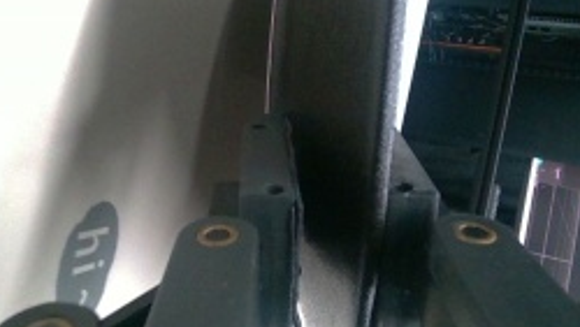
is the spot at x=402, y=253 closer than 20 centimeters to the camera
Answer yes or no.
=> Yes.
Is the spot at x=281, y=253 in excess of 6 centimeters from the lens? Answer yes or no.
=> Yes.
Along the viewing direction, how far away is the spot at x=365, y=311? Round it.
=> I'd say 8 centimeters.
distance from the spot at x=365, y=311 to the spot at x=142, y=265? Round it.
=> It comes to 9 centimeters.
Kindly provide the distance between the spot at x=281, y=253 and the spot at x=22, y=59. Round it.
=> That's roughly 6 centimeters.
